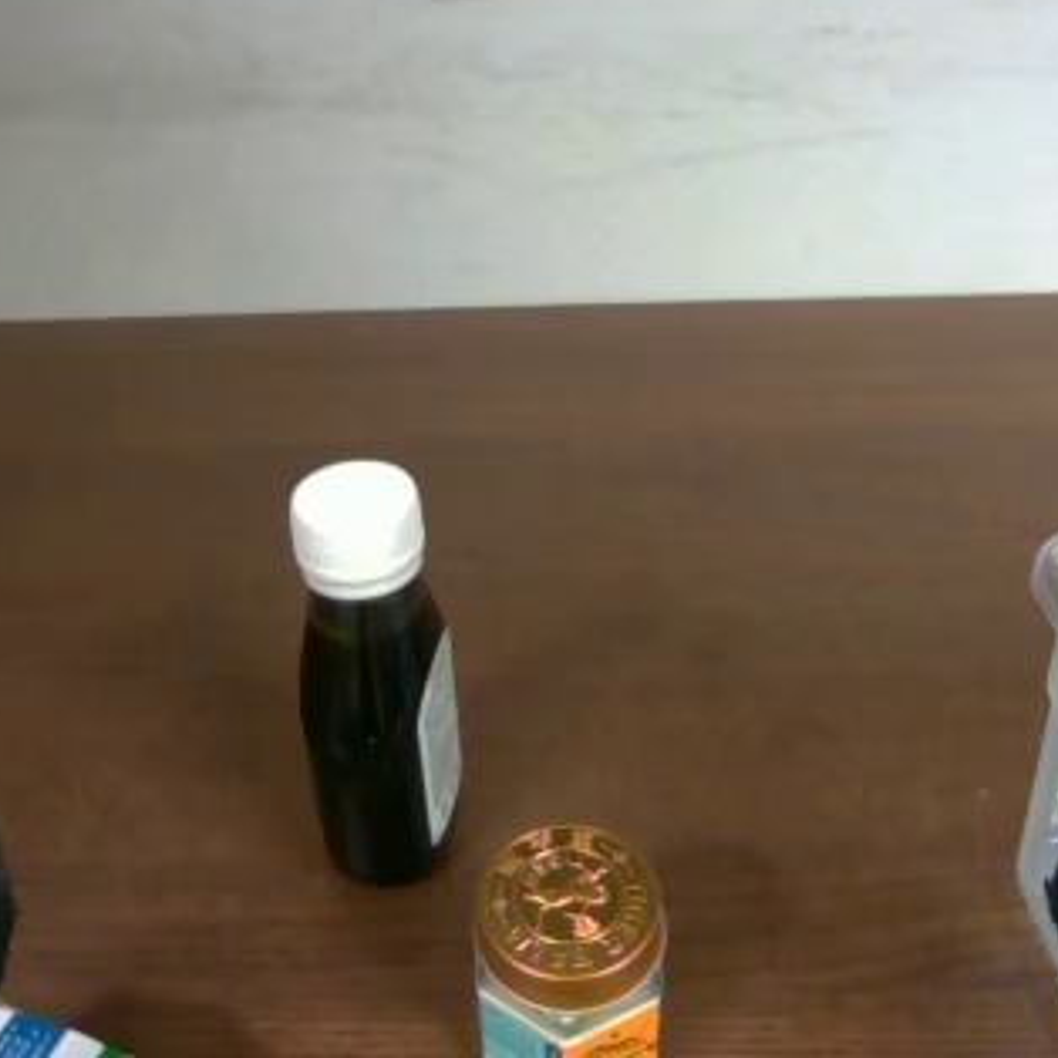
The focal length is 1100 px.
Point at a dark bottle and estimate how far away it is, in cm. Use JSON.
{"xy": [379, 672], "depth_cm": 25.8}
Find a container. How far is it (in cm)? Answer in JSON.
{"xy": [574, 911], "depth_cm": 22.5}
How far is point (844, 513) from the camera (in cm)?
43.8
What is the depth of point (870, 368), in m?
0.544
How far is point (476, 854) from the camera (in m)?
0.302
